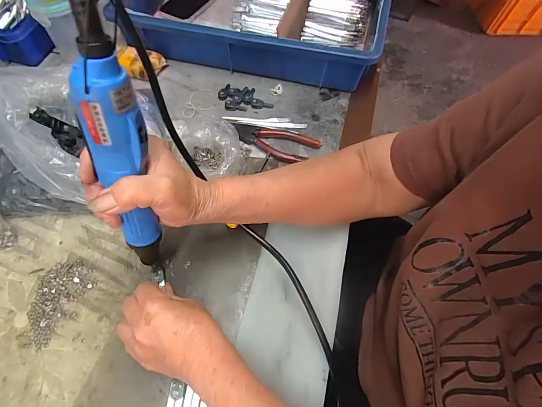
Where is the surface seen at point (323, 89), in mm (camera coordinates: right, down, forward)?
(79, -178, 499)

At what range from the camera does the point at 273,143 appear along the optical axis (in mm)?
451

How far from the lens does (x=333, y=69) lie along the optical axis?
0.46m

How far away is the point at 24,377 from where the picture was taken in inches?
11.31

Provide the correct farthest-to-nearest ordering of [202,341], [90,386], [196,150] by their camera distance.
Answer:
[196,150], [90,386], [202,341]

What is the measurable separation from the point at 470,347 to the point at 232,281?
0.715 feet

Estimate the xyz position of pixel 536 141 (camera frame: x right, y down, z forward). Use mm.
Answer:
(155, -37, 201)

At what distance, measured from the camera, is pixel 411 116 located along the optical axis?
49.92 inches

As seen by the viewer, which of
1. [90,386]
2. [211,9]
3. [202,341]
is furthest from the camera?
[211,9]

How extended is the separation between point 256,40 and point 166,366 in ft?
1.37

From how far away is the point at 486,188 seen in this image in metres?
0.23

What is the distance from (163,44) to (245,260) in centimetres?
37.7

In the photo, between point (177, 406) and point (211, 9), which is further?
point (211, 9)

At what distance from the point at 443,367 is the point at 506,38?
1704 mm

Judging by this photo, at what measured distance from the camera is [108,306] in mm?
328

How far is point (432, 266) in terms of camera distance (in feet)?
0.85

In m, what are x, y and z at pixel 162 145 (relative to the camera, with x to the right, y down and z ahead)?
(-0.089, -0.047, 0.246)

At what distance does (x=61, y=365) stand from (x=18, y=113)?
29.1 cm

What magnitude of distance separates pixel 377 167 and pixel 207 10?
47.7 centimetres

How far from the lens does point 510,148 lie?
8.35 inches

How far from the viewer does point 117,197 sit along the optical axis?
0.680ft

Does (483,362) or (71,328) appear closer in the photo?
(483,362)

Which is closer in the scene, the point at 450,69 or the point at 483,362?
the point at 483,362
